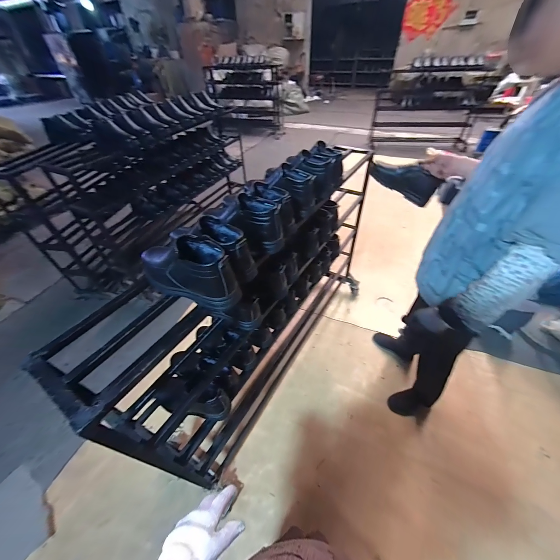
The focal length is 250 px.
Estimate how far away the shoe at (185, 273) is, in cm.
57.4
